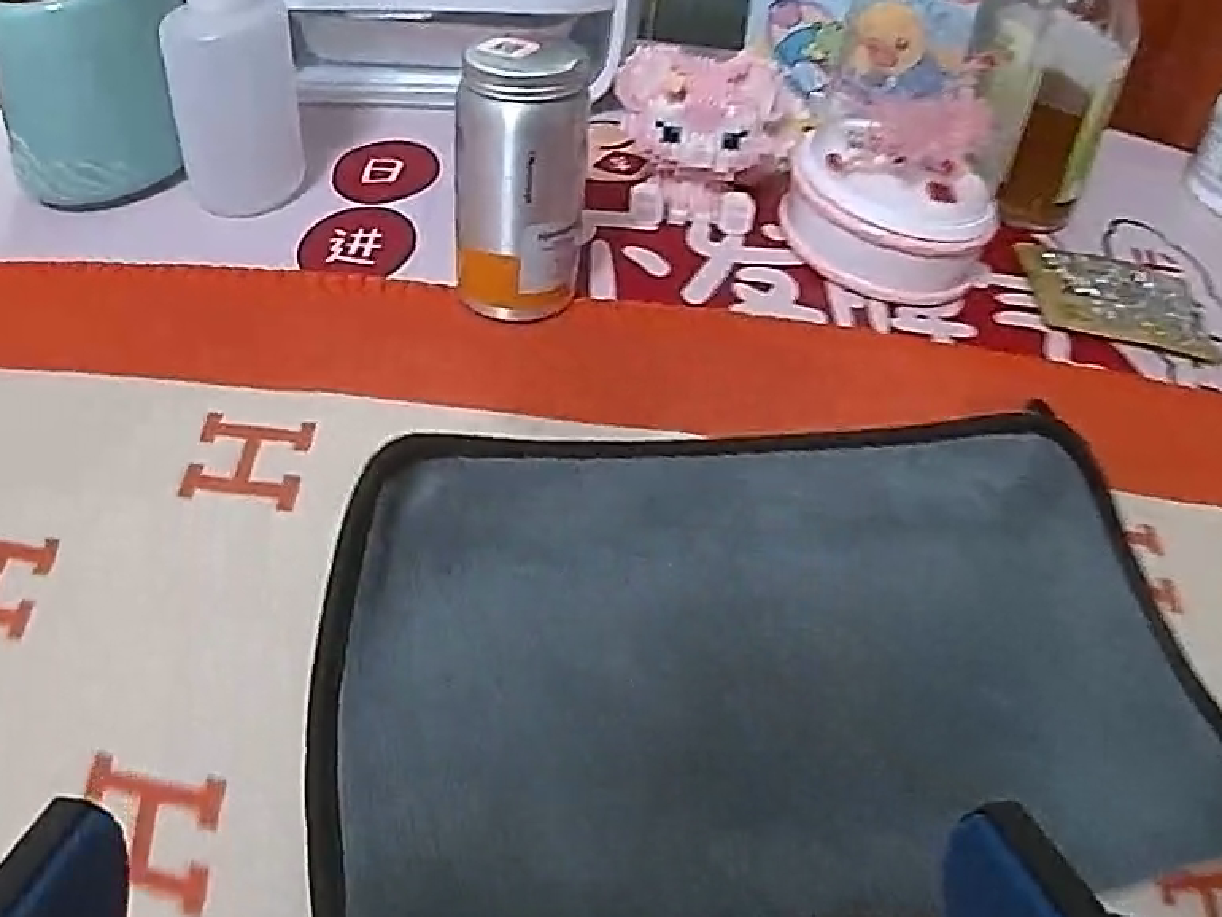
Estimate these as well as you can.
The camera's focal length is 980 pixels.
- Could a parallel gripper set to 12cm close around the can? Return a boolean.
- true
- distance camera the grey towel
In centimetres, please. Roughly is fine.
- The photo places the grey towel at a depth of 29cm.
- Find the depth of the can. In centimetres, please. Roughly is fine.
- From the lens, the can is about 34cm away.
